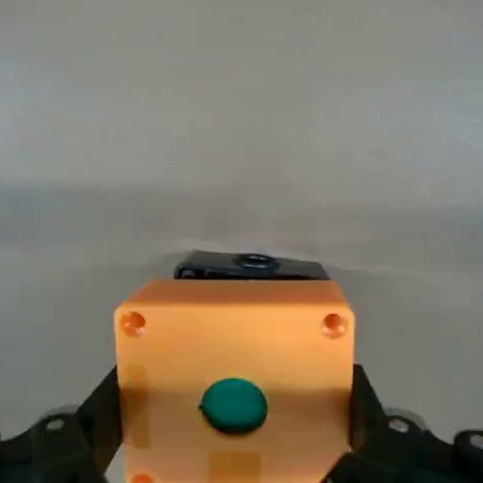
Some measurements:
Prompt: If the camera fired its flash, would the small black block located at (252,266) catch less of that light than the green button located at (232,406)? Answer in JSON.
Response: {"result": "yes"}

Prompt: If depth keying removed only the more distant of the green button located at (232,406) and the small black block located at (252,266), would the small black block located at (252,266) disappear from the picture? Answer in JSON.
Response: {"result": "yes"}

